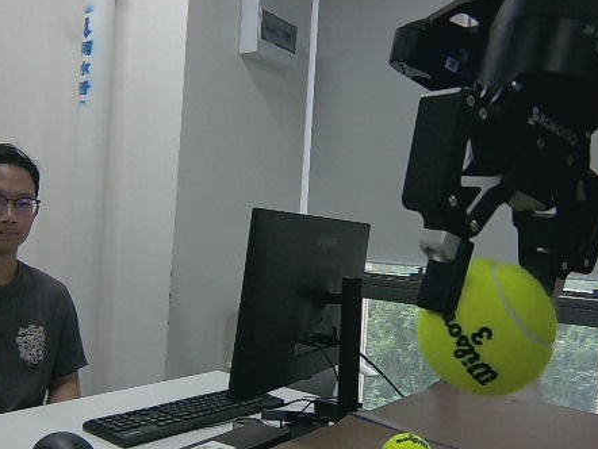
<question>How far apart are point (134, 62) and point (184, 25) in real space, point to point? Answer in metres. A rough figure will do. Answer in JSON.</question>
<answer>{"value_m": 0.26}</answer>
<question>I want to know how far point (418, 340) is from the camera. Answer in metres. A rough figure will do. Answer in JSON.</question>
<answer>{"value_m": 0.33}</answer>
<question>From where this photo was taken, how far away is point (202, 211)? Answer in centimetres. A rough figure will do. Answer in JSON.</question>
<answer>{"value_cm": 237}</answer>
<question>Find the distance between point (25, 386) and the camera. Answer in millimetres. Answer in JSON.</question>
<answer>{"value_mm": 1523}</answer>
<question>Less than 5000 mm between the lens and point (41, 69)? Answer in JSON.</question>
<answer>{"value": true}</answer>
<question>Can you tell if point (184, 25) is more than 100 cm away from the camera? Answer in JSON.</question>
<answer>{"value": true}</answer>
